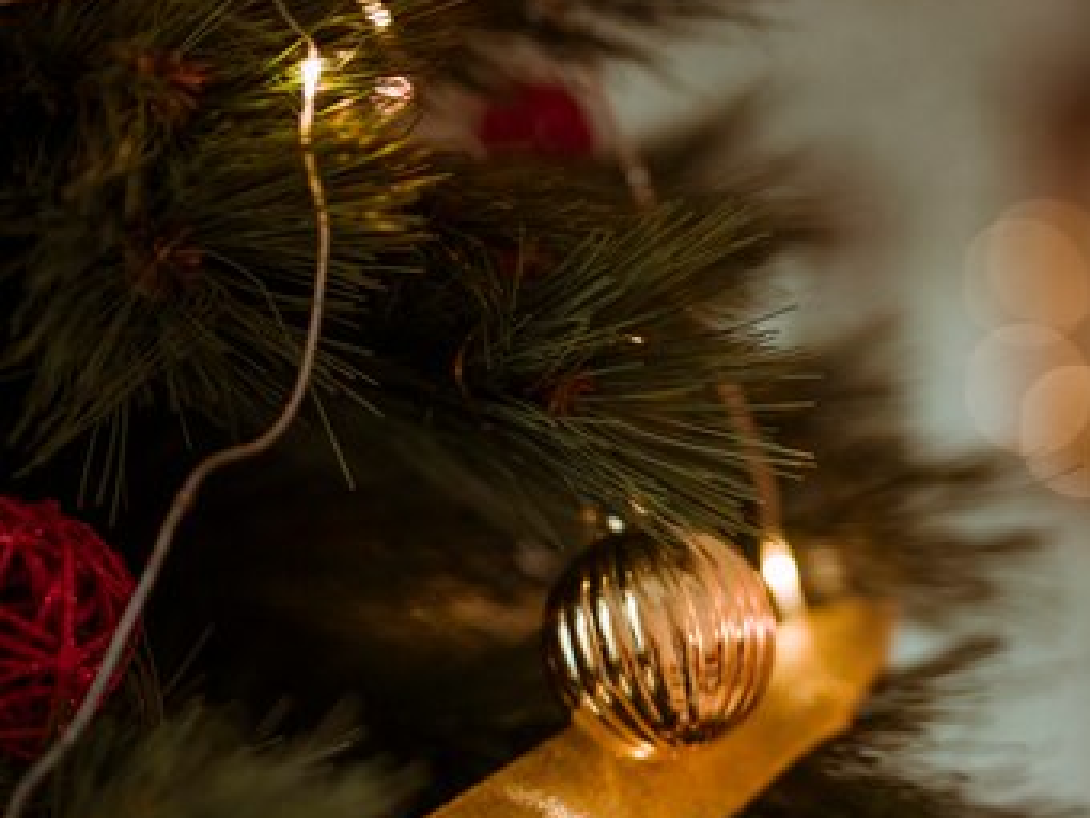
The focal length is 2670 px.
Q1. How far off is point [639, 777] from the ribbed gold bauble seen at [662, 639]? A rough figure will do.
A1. About 0.05 metres.

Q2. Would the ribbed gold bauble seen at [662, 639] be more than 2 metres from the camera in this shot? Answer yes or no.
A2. No.

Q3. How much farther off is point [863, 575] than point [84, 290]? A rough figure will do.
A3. About 0.24 metres.

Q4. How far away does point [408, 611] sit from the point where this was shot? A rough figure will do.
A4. About 0.84 metres.

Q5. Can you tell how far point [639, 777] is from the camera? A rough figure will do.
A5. About 0.73 metres.

